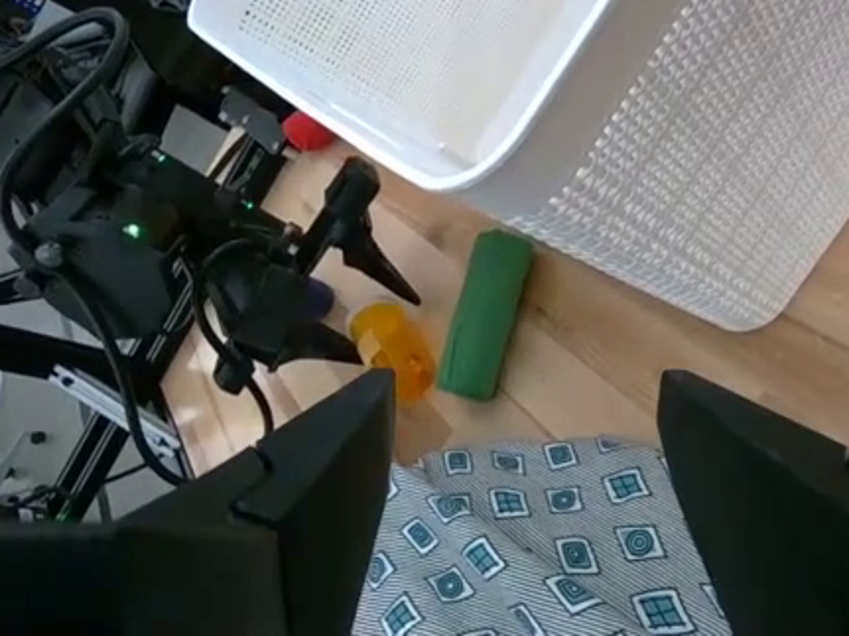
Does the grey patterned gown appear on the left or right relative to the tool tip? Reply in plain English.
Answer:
It's right for the grey patterned gown.
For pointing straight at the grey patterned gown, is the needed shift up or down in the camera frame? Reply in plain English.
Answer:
I'd say down.
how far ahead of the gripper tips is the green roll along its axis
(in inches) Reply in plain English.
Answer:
Approximately 10.7 inches.
